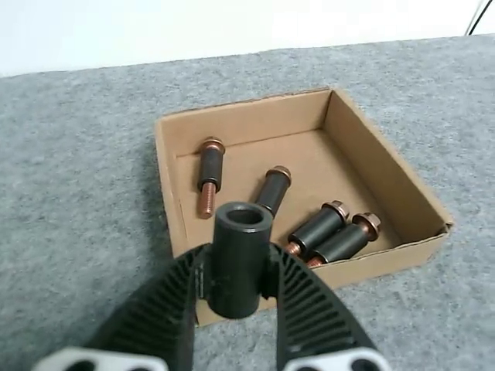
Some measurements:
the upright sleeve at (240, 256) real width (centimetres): 2.1
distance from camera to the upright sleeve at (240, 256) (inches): 4.4
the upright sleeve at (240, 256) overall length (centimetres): 4.0
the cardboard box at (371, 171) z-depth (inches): 10.2
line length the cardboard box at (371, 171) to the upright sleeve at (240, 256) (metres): 0.176
